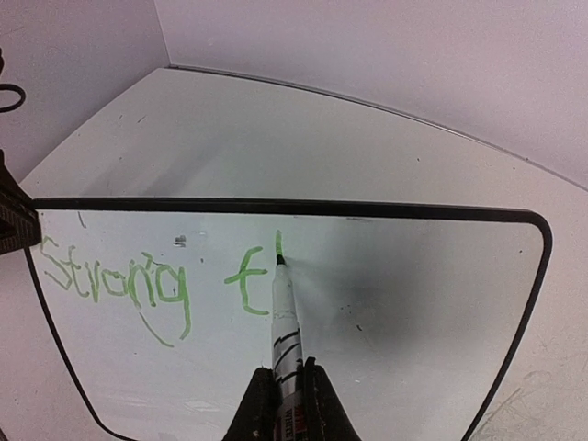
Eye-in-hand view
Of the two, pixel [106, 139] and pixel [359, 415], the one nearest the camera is pixel [359, 415].
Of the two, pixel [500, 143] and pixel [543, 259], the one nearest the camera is pixel [543, 259].
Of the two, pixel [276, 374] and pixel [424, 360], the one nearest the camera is pixel [276, 374].
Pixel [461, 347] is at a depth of fifteen centimetres.
